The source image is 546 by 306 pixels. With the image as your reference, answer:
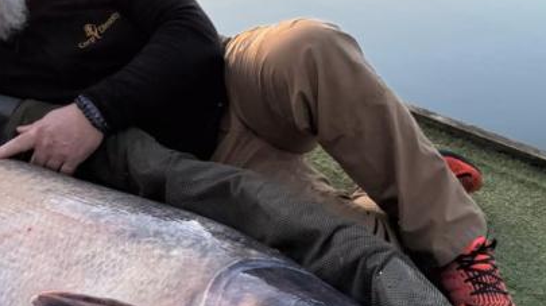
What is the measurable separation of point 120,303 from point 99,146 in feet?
3.04

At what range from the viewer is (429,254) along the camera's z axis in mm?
2282

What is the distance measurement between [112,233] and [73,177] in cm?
54

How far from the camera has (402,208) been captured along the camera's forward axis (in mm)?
2280

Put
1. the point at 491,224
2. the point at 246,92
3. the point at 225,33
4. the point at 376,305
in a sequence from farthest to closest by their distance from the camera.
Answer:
the point at 225,33
the point at 491,224
the point at 246,92
the point at 376,305

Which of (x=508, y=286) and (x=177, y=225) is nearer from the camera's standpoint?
(x=177, y=225)

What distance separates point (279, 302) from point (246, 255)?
244 millimetres

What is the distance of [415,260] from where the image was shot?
2.35 meters

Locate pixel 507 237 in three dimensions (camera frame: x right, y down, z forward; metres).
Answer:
(0.96, 0.35, 3.04)

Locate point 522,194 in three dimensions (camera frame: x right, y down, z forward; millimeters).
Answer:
(1134, 193, 3384)

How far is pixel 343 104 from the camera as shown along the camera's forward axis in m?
2.28

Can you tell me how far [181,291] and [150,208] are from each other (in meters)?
0.41

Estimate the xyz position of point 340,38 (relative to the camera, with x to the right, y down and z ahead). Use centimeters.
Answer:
(21, -35, 230)

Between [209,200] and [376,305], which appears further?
[209,200]

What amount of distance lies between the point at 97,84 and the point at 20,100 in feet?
1.27

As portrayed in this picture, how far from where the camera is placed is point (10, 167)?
2.25m

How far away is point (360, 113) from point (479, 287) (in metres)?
0.64

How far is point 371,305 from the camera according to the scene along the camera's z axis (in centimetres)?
179

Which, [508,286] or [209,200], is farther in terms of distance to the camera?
[508,286]

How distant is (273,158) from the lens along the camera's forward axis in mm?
2645

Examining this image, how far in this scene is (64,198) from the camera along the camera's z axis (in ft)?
6.71

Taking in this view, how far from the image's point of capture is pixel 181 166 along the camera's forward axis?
2.21m

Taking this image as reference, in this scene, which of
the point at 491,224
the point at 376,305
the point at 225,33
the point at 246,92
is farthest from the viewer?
the point at 225,33
